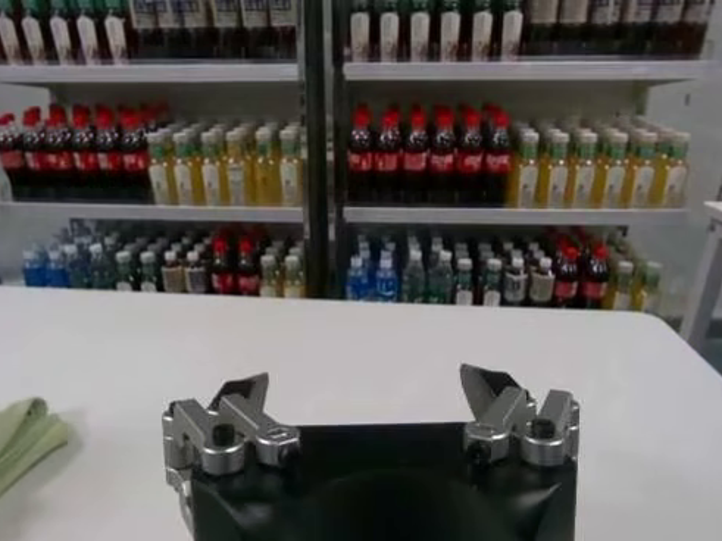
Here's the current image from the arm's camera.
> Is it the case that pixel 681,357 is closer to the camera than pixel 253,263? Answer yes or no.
Yes
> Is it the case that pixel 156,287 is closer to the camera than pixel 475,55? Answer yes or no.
No
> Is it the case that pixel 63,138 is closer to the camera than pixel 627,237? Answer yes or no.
Yes
